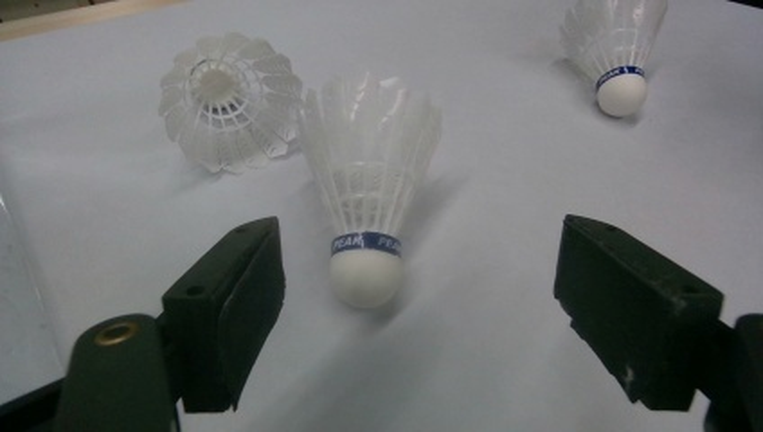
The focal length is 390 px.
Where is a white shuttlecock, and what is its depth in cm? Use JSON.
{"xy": [252, 117], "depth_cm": 20.6}
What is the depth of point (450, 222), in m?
0.175
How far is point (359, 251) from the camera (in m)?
0.131
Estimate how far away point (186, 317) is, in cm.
6.4
